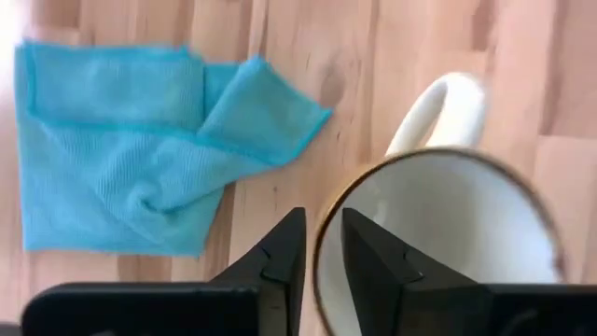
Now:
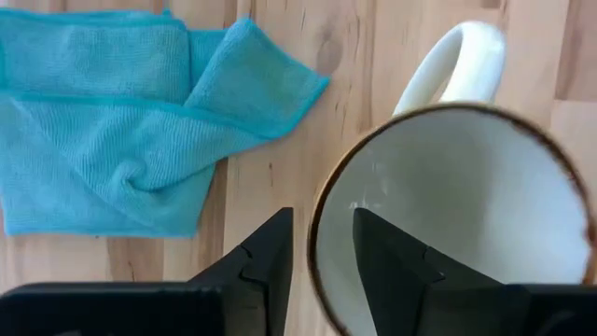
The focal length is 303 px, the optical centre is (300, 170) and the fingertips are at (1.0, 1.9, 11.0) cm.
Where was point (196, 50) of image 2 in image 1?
[210, 83]
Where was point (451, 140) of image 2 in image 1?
[439, 178]
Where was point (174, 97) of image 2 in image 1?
[189, 125]
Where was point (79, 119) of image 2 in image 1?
[100, 144]
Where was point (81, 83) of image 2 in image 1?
[103, 110]
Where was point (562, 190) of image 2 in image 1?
[532, 225]
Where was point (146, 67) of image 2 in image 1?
[164, 97]
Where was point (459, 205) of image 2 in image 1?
[447, 236]
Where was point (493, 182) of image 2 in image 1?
[477, 216]
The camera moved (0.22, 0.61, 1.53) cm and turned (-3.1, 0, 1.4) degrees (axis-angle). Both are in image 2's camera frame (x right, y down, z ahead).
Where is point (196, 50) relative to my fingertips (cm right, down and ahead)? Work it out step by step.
In image 1: (210, 83)
Lens distortion: small
Without the rotation = (210, 83) rotated by (3.1, 0, -1.4) degrees = (206, 67)
Parallax in y = 67 − 50 = 17 px
Pixels from centre = 67 − 170 = -103 px
Depth = (focal length × move down − pixels from centre × move ahead) ÷ parallax = (303 × 0.61 − (-103) × 1.53) ÷ 17 = (184.83 − (-157.59)) ÷ 17 = 342.42 ÷ 17 = 20.1 cm
Right of the camera = (x − centre x) × depth ÷ focal length = (196 − 300) × 20.1 ÷ 303 = -6.9 cm
Down from the camera = (y − centre y) × depth ÷ focal length = (50 − 170) × 20.1 ÷ 303 = -8.0 cm
Offset = (right, down, depth) − fingertips = (-6.9, -8.0, 20.1) − (1.0, 1.9, 11.0) = (-7.9, -9.9, 9.1) cm
Between the fingers? no
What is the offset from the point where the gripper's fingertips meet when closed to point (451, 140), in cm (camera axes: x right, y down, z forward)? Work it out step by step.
In image 1: (439, 178)
Lens distortion: small
Without the rotation = (439, 178) rotated by (3.1, 0, -1.4) degrees = (439, 158)
Parallax in y = 158 − 140 = 18 px
Pixels from centre = 158 − 170 = -12 px
Depth = (focal length × move down − pixels from centre × move ahead) ÷ parallax = (303 × 0.61 − (-12) × 1.53) ÷ 18 = (184.83 − (-18.36)) ÷ 18 = 203.19 ÷ 18 = 11.3 cm
Right of the camera = (x − centre x) × depth ÷ focal length = (451 − 300) × 11.3 ÷ 303 = 5.6 cm
Down from the camera = (y − centre y) × depth ÷ focal length = (140 − 170) × 11.3 ÷ 303 = -1.1 cm
Offset = (right, down, depth) − fingertips = (5.6, -1.1, 11.3) − (1.0, 1.9, 11.0) = (4.6, -3.0, 0.3) cm
Between the fingers? no
